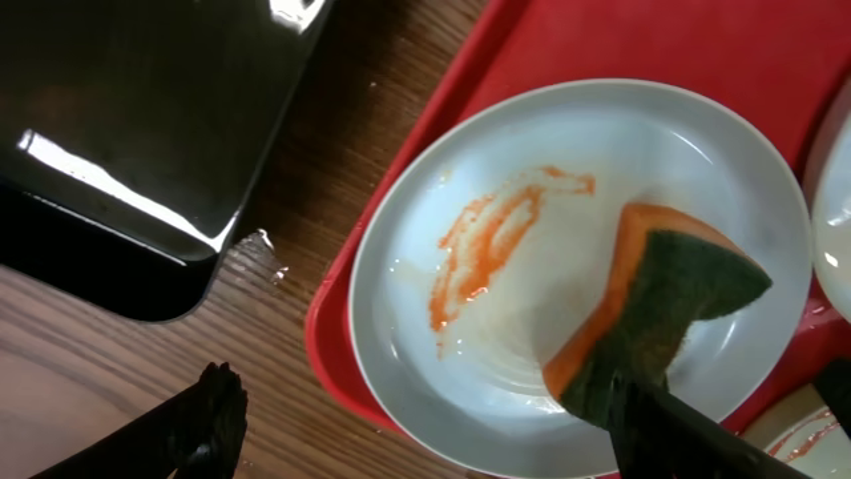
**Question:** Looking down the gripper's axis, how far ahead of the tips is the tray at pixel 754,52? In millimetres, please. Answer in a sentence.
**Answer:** The gripper's remaining advance to be level with the tray at pixel 754,52 is 102 millimetres.

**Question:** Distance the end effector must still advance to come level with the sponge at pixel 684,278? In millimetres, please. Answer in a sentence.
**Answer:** The approach-axis offset between the TCP and the sponge at pixel 684,278 is 62 millimetres.

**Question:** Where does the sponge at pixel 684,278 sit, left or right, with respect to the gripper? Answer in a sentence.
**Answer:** Horizontally, the sponge at pixel 684,278 is offset from the gripper to the right.

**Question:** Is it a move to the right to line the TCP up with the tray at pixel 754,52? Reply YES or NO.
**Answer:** YES

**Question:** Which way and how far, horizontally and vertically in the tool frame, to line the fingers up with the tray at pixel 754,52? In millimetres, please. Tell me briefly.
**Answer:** Move 122 millimetres to the right and 65 millimetres up.

